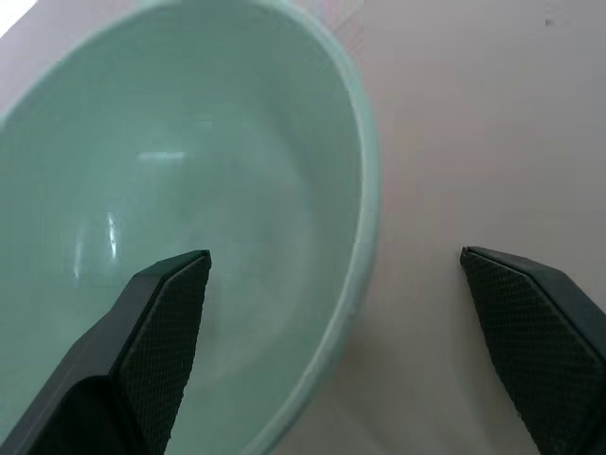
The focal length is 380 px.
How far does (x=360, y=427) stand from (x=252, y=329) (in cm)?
4.2

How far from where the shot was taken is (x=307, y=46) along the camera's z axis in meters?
0.086

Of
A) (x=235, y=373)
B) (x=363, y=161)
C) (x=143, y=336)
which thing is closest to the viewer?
(x=143, y=336)

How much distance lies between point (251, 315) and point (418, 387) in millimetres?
53

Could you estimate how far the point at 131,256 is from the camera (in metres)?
0.143

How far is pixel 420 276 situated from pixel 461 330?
17 millimetres

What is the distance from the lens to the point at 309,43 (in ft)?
0.277

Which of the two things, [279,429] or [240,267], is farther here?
[240,267]

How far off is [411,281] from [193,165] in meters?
0.090

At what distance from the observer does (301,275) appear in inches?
4.50

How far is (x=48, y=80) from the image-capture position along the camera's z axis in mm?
130

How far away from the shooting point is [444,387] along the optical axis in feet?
0.303

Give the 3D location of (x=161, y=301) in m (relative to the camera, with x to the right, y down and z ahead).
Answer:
(-0.026, 0.014, 0.070)

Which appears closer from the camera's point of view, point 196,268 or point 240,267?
point 196,268

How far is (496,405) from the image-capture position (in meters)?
0.088

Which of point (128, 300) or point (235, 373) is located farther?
point (235, 373)

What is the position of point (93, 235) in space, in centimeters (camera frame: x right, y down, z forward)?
(-8.1, 0.2, 14.3)

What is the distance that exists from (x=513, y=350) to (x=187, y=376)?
0.069 m

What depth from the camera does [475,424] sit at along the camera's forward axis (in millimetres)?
87

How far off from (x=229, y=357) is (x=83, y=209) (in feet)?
0.271

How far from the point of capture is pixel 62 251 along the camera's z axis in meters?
0.139

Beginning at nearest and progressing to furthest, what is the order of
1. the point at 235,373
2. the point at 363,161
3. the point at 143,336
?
the point at 143,336, the point at 363,161, the point at 235,373

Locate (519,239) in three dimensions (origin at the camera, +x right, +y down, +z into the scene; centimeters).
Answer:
(5.9, 0.3, 10.1)
